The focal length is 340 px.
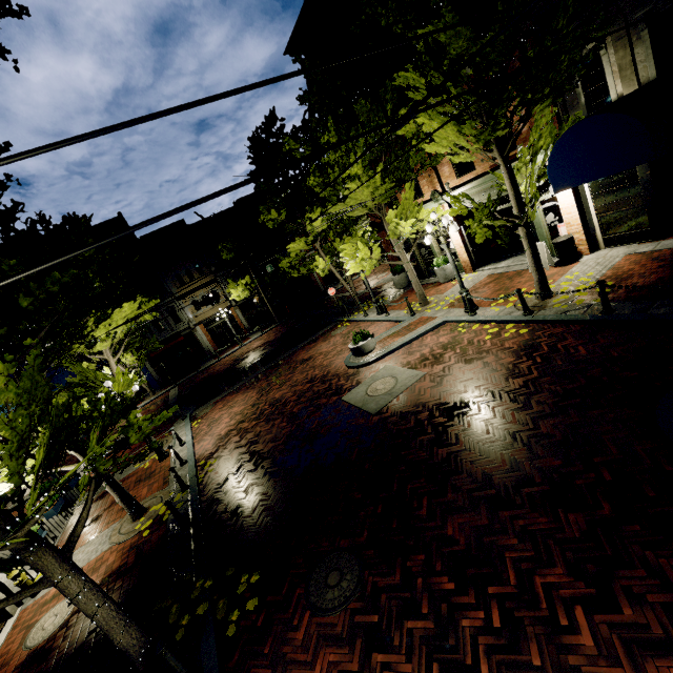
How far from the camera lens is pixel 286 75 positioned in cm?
199

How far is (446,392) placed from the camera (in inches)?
332

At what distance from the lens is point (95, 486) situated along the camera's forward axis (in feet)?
17.0

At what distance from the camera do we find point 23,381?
13.6ft

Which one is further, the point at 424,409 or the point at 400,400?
the point at 400,400

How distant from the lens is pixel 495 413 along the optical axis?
6910 mm

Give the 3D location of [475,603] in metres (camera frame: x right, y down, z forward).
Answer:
(1.70, 3.25, 4.11)

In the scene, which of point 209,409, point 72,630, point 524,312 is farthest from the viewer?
point 209,409

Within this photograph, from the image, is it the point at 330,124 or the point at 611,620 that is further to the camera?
the point at 330,124

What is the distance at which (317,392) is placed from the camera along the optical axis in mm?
12352

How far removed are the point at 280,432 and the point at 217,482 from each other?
227cm

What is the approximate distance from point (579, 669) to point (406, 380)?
7.00 m

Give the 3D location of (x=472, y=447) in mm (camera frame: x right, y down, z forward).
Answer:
(2585, 2106, 6387)

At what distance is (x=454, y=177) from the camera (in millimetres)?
14258

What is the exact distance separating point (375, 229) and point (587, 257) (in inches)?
426

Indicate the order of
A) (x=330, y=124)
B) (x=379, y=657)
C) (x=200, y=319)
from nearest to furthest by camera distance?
(x=379, y=657) < (x=330, y=124) < (x=200, y=319)

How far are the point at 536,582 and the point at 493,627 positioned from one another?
2.40ft

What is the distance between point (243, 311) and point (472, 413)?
96.9 feet

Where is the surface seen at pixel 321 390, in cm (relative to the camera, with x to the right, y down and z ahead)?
(-56, 199, 1234)

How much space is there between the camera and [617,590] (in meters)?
3.60

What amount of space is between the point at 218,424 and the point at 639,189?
54.8 feet

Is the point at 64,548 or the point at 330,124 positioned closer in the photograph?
the point at 64,548

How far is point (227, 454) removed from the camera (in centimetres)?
1120
